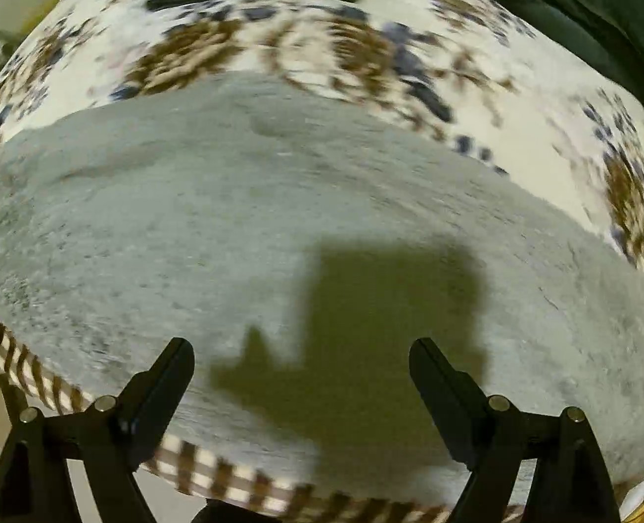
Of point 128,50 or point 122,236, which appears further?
point 128,50

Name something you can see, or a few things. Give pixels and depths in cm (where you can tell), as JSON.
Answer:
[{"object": "floral cover", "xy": [297, 43], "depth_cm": 27.2}, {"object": "dark green garment", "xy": [595, 9]}]

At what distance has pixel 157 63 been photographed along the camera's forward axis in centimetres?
27.0

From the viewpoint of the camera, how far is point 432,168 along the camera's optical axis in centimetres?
22.5

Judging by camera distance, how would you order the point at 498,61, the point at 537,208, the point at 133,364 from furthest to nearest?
1. the point at 498,61
2. the point at 537,208
3. the point at 133,364

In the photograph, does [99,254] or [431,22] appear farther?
[431,22]

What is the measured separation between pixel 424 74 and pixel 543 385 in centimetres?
31.2

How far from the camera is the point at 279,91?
0.817 ft

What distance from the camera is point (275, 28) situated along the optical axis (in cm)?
28.0

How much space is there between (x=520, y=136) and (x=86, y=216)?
418 millimetres

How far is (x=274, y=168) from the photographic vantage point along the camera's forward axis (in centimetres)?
22.1

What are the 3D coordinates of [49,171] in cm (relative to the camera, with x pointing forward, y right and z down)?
(21.3, -28.4, -9.4)

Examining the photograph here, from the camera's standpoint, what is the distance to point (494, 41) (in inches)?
11.18

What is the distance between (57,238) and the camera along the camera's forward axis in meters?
0.200

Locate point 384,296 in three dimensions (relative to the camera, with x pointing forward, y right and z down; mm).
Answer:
(197, 41, 23)

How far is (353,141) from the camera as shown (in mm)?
231

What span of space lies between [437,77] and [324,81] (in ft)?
0.394

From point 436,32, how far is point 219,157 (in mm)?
312
